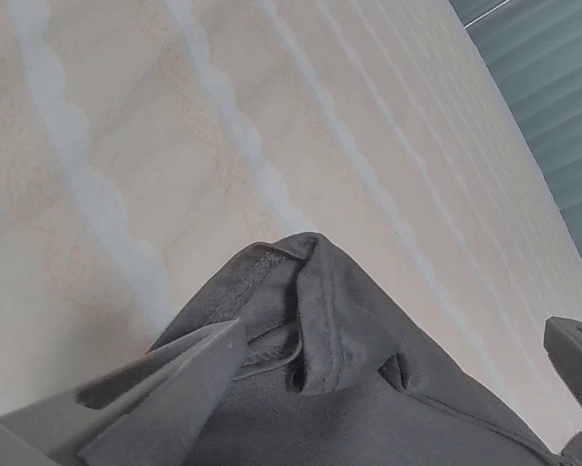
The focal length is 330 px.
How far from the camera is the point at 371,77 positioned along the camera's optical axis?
0.257 metres

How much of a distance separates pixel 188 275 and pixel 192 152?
0.051 m

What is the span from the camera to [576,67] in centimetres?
84.3

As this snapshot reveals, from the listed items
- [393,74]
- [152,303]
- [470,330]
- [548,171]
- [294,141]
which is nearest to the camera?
[152,303]

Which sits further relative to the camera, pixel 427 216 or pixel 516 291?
pixel 516 291

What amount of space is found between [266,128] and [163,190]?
6.6 cm

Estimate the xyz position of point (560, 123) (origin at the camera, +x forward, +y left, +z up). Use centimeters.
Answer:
(99.2, -110.5, 42.5)

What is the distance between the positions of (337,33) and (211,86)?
0.154m

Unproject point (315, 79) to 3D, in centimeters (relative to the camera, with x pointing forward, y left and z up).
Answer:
(20.7, -1.3, 10.3)

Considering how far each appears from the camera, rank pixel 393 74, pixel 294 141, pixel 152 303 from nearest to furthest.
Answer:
pixel 152 303 < pixel 294 141 < pixel 393 74

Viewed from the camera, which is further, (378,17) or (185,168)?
(378,17)

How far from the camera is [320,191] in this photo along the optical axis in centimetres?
17.8

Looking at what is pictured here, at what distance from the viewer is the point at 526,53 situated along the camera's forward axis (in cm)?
95.1

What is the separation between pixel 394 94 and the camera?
276 millimetres

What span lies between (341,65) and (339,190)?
0.114m

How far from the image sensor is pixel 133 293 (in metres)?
0.112

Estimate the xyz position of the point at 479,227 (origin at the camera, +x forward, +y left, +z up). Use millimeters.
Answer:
(309, -197, 0)

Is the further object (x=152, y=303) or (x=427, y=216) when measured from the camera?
(x=427, y=216)

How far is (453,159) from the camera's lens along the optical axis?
317mm

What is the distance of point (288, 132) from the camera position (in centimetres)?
17.7

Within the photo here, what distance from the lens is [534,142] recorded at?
1102 millimetres

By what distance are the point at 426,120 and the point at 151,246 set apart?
0.942 ft

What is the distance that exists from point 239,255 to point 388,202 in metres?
0.118
